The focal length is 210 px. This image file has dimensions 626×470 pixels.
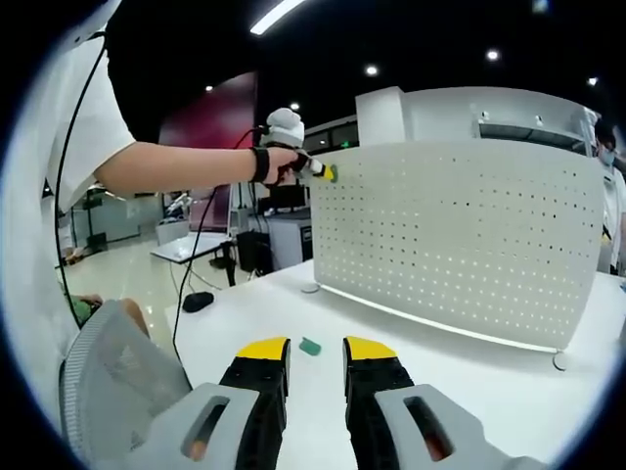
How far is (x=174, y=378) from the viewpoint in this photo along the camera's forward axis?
0.731ft

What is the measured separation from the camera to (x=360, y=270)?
485mm

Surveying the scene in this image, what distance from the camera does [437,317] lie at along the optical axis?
35.6cm

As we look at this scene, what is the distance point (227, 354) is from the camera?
0.316m

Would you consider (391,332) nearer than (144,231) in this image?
Yes

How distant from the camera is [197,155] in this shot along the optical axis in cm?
24.6

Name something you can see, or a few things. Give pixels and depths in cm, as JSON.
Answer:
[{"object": "plate", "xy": [460, 235], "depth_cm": 30.5}]

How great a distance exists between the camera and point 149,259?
3.357 meters

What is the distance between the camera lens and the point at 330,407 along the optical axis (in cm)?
21.4

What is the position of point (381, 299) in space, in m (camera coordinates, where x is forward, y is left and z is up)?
(0.454, -0.153, -0.133)

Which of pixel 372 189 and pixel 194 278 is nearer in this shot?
pixel 372 189

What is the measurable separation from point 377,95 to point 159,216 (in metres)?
5.782

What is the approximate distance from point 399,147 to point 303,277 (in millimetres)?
492

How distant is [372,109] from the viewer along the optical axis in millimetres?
2407

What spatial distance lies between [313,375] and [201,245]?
2.168ft

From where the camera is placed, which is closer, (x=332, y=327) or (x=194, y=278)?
(x=332, y=327)

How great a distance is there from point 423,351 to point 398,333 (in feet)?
0.231

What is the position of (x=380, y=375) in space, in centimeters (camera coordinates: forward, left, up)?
(6.9, -2.6, -5.4)
